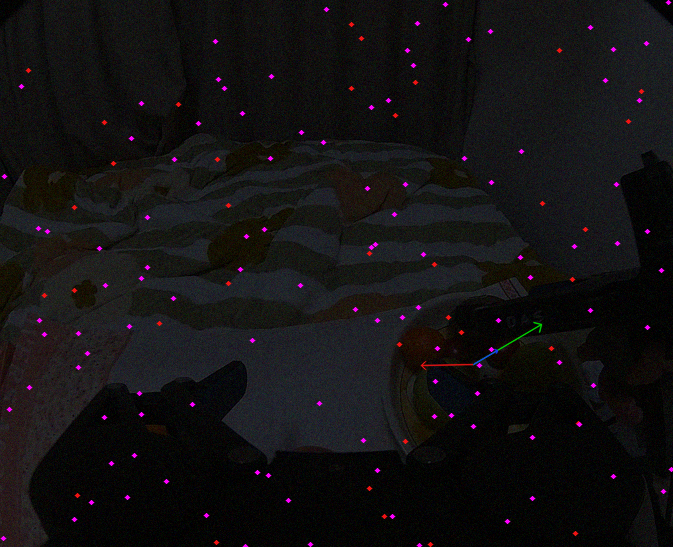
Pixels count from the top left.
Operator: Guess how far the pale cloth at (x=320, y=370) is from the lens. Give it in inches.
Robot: That's 10.6 in.
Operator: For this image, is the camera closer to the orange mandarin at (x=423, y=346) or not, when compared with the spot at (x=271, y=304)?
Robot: yes
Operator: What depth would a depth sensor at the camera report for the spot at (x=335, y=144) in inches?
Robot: I'd estimate 41.5 in.
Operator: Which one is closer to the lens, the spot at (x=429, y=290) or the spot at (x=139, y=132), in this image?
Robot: The spot at (x=429, y=290) is closest.
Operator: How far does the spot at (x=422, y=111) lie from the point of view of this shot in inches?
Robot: Its depth is about 45.7 in.
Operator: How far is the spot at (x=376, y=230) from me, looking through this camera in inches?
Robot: The camera is 28.6 in from the spot at (x=376, y=230).
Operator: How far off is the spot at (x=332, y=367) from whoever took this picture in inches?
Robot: 10.7 in or so.
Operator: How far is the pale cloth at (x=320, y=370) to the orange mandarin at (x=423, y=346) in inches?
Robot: My estimate is 3.6 in.
